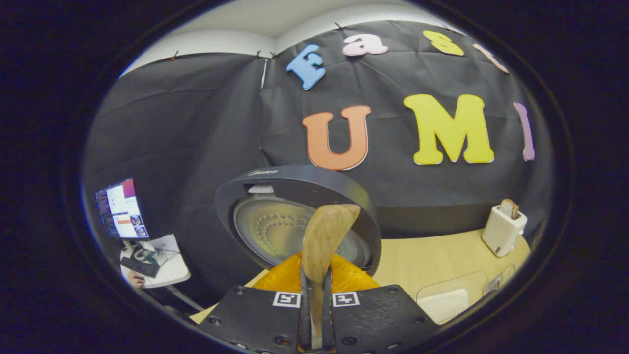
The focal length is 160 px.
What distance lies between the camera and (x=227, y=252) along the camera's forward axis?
0.75 meters

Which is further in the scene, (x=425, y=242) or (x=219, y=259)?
(x=219, y=259)

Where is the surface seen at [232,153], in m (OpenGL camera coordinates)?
(-0.393, 0.219, -0.715)

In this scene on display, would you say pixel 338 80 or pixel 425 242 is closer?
pixel 425 242

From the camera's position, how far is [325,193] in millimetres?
105

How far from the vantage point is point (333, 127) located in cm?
68.9

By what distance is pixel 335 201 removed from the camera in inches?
4.14

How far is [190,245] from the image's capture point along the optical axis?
71.3cm

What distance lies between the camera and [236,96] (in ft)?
2.21

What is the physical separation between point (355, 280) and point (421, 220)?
64.1 cm

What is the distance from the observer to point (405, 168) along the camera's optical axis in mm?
553

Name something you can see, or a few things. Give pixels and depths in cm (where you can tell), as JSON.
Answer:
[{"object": "lid", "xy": [275, 221]}, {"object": "white holder", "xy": [503, 228]}, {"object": "spoon", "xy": [324, 236], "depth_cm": 8.8}]

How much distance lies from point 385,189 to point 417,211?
0.566ft

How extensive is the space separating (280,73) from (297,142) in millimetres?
624

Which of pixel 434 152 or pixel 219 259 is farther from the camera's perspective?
pixel 219 259

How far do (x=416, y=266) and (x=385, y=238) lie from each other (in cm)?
27.2

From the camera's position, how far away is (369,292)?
6.2cm

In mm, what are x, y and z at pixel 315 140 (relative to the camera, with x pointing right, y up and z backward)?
(20, 279, -737)
